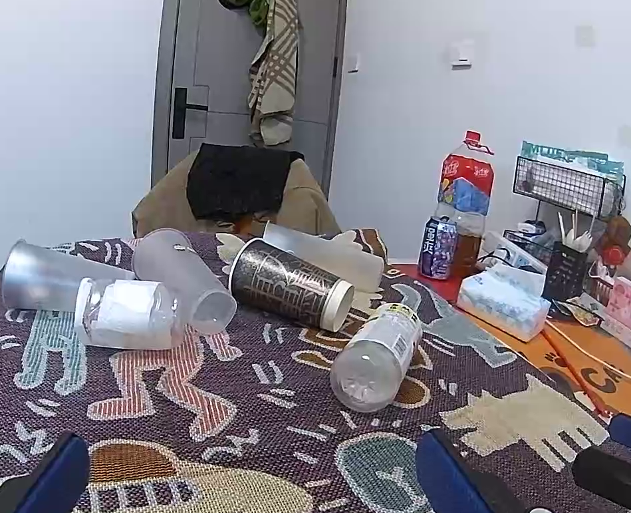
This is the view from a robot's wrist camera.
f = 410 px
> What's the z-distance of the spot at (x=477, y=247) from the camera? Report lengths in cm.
80.7 cm.
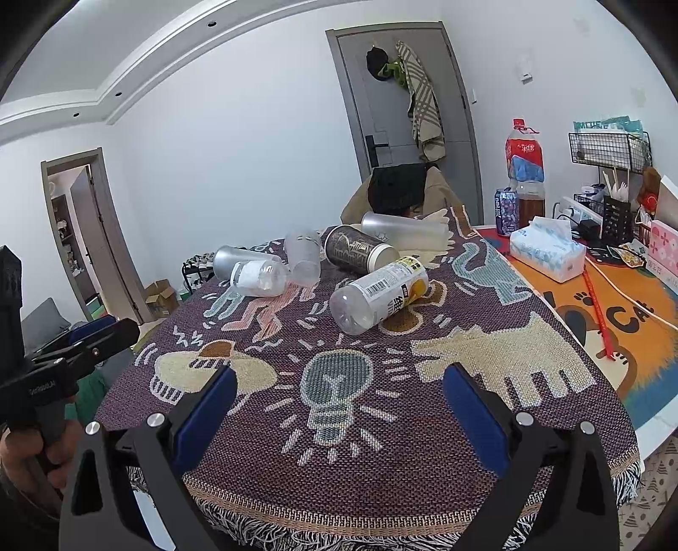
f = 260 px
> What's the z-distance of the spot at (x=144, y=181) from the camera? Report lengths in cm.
184.6 cm.
